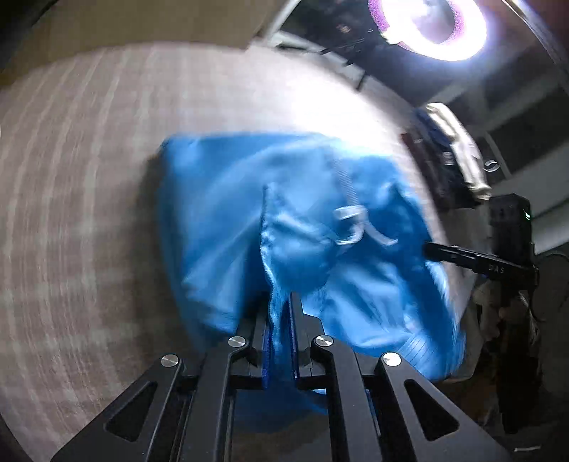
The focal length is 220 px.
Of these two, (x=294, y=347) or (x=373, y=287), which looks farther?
(x=373, y=287)

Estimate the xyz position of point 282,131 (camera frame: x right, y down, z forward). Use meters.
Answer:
(0.000, -0.117, 0.220)

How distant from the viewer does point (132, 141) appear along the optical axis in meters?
0.137

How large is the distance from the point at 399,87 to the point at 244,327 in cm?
89.1

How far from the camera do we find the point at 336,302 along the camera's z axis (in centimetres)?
15.2

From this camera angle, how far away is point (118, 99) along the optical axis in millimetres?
137

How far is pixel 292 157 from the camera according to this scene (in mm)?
154

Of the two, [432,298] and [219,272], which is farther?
[432,298]

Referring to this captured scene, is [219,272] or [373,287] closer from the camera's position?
[219,272]

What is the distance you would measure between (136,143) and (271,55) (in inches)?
11.99

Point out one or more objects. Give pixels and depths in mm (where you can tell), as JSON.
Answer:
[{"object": "bright ring lamp", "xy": [441, 25]}, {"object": "checked beige bed cover", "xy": [89, 177]}, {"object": "shiny blue garment", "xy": [227, 213], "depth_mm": 120}]

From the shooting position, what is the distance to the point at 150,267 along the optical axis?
4.81 inches

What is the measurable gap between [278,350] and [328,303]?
0.217ft

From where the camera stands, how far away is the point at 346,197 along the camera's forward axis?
165 mm

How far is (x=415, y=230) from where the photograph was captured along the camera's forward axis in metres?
0.184

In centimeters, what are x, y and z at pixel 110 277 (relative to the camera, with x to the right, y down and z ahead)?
(-10.9, 2.4, 10.6)

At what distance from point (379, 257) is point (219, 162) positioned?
153mm

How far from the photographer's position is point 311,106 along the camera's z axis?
270mm
